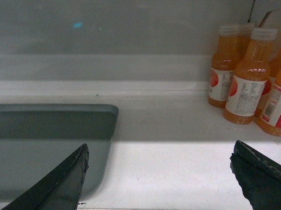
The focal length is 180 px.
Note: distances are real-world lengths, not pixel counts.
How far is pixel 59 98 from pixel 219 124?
434 mm

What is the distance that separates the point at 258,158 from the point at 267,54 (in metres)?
0.34

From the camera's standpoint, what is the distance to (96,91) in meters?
0.52

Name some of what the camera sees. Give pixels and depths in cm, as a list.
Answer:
- bottles (245,83): 35.5 cm

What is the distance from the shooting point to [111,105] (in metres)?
0.43

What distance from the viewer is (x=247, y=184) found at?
0.09 metres

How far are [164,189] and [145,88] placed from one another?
0.32 metres

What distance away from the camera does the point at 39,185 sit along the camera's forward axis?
6.8cm

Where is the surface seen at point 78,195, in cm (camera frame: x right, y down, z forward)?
(-3.2, 4.4, 8.7)

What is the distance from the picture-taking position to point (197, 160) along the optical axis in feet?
1.00

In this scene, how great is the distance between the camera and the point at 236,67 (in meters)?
0.37

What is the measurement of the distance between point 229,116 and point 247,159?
0.35 meters

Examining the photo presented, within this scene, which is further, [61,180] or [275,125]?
[275,125]

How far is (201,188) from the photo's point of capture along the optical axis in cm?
25.7

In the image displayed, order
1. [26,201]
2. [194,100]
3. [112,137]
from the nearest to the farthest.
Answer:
[26,201]
[112,137]
[194,100]

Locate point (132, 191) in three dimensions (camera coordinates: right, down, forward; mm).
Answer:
(-16, 121, 252)

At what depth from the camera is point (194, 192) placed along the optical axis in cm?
25.2

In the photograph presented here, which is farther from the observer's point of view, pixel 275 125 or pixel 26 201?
pixel 275 125
